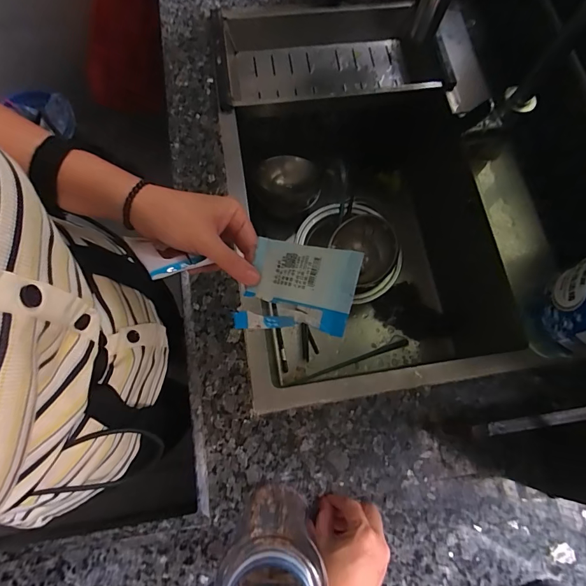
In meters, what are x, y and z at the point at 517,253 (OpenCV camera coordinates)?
(0.333, -0.059, 0.563)

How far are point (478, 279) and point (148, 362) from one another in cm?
55.0

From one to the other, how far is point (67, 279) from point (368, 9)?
69.5 centimetres

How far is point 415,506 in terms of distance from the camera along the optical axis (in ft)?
1.455

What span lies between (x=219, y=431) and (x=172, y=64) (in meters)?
0.572

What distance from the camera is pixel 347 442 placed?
465 mm

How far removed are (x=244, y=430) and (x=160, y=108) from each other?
3.934ft

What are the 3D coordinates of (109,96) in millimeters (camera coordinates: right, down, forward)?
(-611, -653, 1262)

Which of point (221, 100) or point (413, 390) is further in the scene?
point (221, 100)

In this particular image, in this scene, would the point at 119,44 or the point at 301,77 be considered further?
the point at 119,44

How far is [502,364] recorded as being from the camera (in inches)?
19.70

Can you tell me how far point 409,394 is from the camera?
48.3cm

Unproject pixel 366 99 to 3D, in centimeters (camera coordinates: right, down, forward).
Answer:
(12.1, -31.8, 62.6)

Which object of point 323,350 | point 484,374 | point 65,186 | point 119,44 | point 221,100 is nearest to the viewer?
point 65,186

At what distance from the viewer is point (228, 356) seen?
0.491 meters

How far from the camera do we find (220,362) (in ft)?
1.599

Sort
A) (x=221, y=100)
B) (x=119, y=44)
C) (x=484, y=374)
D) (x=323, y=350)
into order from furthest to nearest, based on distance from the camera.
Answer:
(x=119, y=44) → (x=323, y=350) → (x=221, y=100) → (x=484, y=374)

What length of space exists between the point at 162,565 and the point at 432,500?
1.035 feet

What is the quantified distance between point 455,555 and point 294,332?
0.398 metres

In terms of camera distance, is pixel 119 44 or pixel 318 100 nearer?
pixel 318 100

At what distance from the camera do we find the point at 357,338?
0.699 m

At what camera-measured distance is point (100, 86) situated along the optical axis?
1.240m

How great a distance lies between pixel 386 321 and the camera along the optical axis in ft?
2.344
